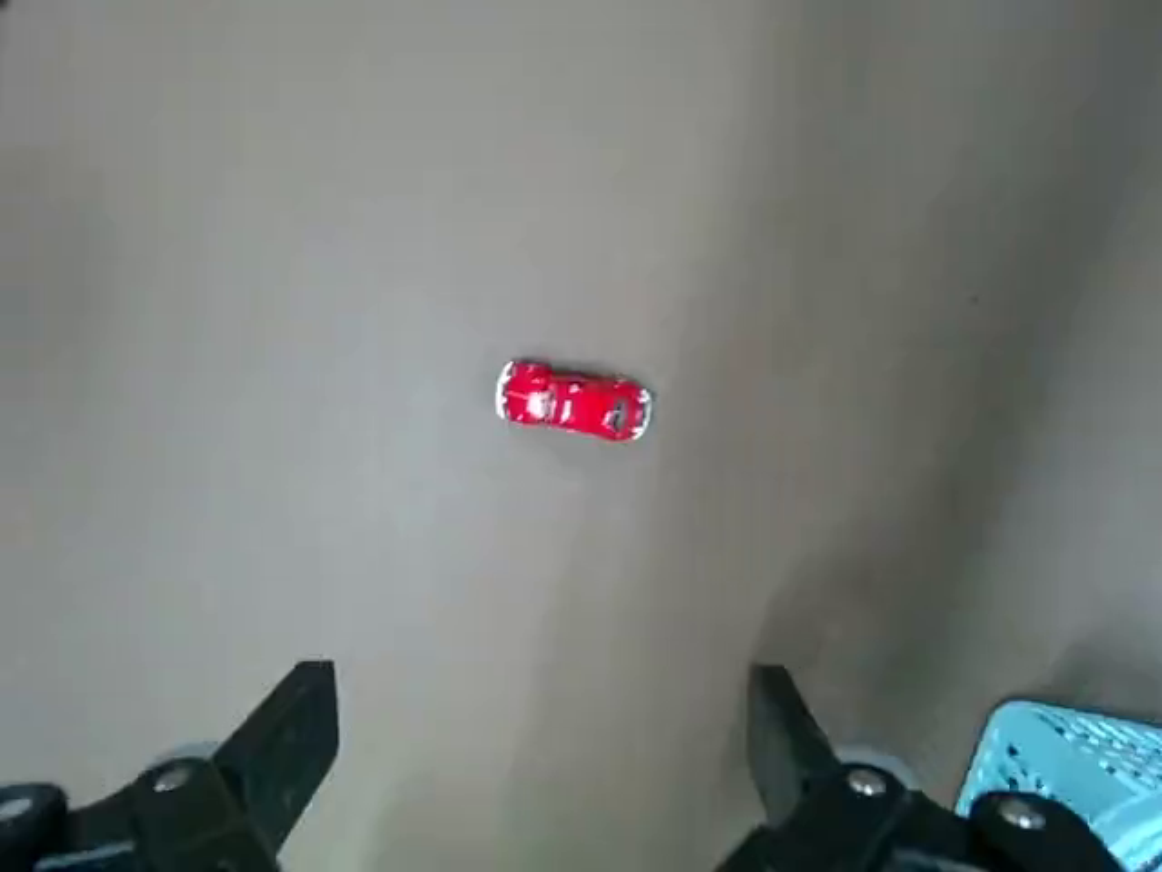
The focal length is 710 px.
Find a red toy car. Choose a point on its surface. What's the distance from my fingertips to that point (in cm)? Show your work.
Where the fingertips would meet: pixel (546, 674), depth ≈ 15.6 cm
Red toy car: pixel (607, 407), depth ≈ 52.4 cm
Ahead = object depth − fingertip depth = 52.4 − 15.6 = 36.8 cm
Right of the fingertips ≈ 2.5 cm
Down from the fingertips ≈ -7.9 cm
Distance = √(ahead² + right² + down²) = √(36.8² + 2.5² + (-7.9)²) = 37.7 cm
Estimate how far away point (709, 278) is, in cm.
53.6
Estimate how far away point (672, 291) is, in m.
0.538
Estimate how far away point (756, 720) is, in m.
0.141
